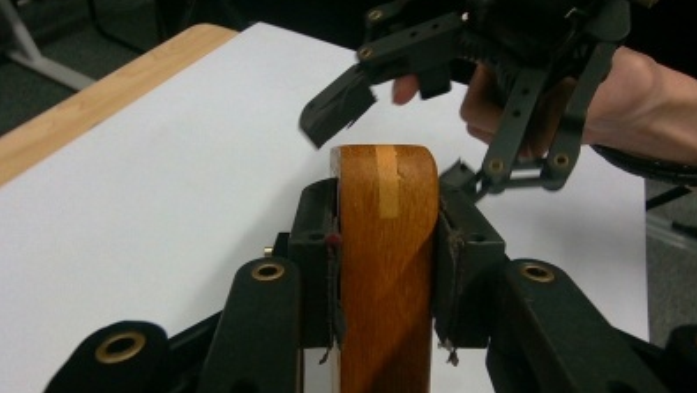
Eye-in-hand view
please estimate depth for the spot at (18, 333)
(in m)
around 0.235m

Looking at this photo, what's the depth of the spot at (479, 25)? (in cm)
around 16.9cm

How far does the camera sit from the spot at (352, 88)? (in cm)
around 18.0cm

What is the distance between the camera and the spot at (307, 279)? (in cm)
around 7.9cm

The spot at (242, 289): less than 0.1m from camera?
yes

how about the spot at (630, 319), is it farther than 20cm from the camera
yes

